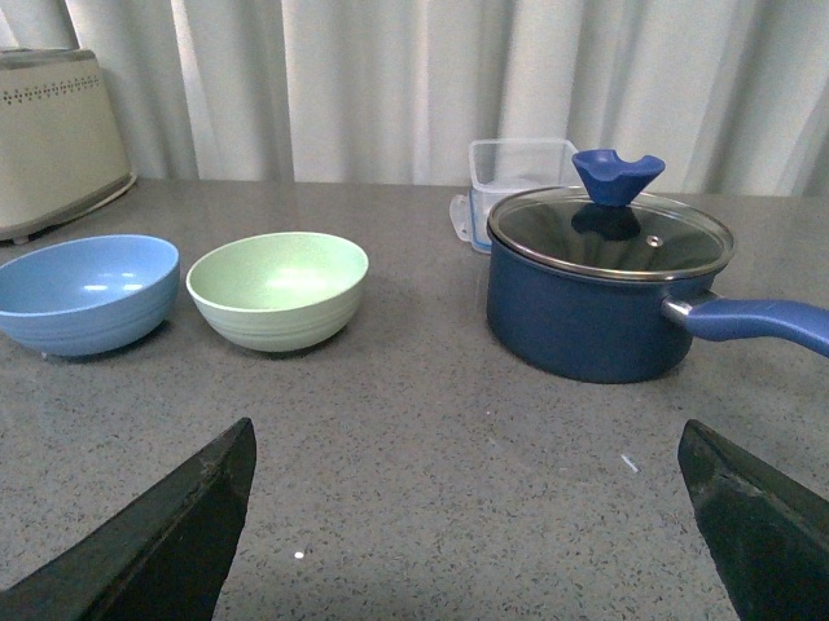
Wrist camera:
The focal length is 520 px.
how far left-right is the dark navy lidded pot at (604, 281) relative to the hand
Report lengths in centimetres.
10.5 centimetres to the right.
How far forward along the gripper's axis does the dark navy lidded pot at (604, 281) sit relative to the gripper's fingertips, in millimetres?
203 millimetres.
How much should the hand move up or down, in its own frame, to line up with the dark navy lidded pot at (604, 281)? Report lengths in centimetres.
6.7 centimetres down.
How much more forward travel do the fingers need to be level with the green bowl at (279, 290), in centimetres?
32.4 centimetres.
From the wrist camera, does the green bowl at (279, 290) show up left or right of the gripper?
Left.
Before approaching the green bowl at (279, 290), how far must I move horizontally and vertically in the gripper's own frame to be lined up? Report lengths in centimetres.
12.7 centimetres to the left and 13.5 centimetres down.
